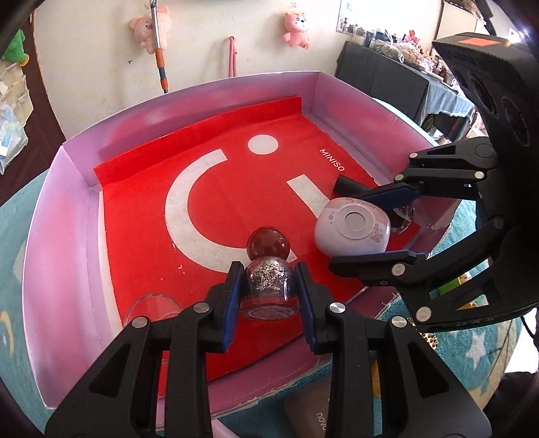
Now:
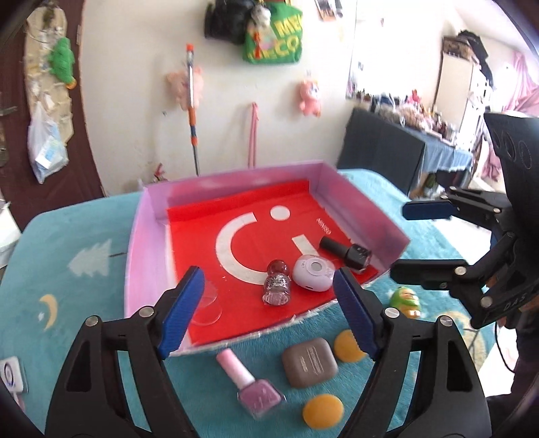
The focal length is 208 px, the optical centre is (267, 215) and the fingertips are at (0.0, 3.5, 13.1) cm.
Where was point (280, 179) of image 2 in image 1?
[258, 96]
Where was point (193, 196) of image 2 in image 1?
[133, 139]
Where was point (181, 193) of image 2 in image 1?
[114, 139]
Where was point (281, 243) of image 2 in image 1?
[271, 191]
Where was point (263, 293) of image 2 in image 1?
[246, 300]
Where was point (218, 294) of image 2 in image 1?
[172, 302]
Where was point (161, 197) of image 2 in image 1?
[87, 151]
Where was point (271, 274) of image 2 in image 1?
[255, 258]
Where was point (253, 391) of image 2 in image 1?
out of view
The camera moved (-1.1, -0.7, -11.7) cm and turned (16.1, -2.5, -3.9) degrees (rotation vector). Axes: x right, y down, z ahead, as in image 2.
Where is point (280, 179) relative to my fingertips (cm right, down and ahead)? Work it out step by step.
In image 1: (258, 96)
Lens distortion: too large to triangulate
Depth by eye ≈ 35.0 cm
Right of the camera = (x - centre x) × depth / focal length = (280 - 267) × 35.0 / 208 = 2.2 cm
Down from the camera = (y - centre y) × depth / focal length = (179 - 215) × 35.0 / 208 = -6.1 cm
Offset = (right, down, depth) - fingertips = (2.2, -6.1, 35.0) - (0.0, 3.5, 13.1) = (2.2, -9.6, 21.9) cm
Between the fingers? no
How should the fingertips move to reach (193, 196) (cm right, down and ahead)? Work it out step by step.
In image 1: (133, 139)
Lens distortion: too large to triangulate
Depth by eye ≈ 30.4 cm
Right of the camera ≈ -11.3 cm
Down from the camera ≈ -2.8 cm
Offset = (right, down, depth) - fingertips = (-11.3, -2.8, 30.4) - (0.0, 3.5, 13.1) = (-11.3, -6.3, 17.3) cm
Between the fingers? no
